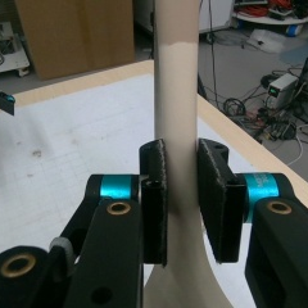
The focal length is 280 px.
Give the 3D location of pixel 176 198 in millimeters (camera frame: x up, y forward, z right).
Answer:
(-16, 104, 8)

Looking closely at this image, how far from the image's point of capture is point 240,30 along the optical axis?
2702mm

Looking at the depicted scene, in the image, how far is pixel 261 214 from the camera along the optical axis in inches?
2.51

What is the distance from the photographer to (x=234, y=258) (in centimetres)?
8.1

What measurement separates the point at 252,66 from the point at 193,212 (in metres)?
2.304

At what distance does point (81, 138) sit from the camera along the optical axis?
558 millimetres

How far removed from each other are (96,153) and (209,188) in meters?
0.458

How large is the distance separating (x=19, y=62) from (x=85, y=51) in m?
0.482

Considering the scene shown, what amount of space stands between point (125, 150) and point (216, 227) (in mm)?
458

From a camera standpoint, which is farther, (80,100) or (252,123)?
(252,123)

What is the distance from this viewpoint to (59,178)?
48.1 cm

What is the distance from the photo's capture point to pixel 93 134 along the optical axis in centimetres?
56.7

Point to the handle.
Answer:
(176, 96)

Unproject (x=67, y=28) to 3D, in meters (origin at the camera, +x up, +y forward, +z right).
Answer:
(0.837, 1.853, -0.579)

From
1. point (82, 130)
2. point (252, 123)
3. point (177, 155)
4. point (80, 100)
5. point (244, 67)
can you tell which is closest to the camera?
point (177, 155)

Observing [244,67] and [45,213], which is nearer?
[45,213]

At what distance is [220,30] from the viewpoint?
265.0 centimetres

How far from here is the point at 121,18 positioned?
194.8 cm
